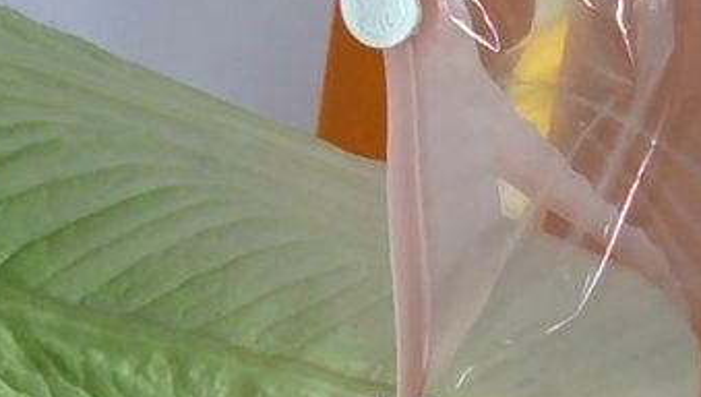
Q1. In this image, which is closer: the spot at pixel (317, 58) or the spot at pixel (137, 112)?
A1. spot at pixel (137, 112)

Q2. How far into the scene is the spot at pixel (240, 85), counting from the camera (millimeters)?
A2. 726

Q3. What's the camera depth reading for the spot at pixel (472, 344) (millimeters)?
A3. 175

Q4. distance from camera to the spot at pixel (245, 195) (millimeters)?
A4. 174

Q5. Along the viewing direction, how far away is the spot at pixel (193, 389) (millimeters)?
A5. 163

